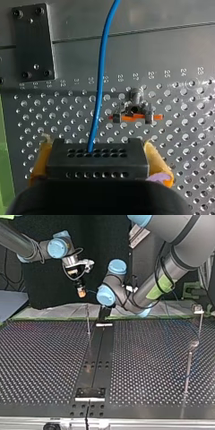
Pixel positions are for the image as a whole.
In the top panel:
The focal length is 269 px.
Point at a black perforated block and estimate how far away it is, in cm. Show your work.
Pixel: (97, 161)
Edges: (48, 158), (145, 158)
Size in pixels = 145 - 48 = 97 px
Real size ≈ 3.9 cm
Distance from the camera = focal length · real size / size in pixels = 269 · 3.9 / 97 = 10.8 cm
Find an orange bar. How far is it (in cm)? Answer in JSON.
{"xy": [134, 117], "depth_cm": 20.6}
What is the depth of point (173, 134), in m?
0.360
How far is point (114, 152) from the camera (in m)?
0.112
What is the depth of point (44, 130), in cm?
38.8
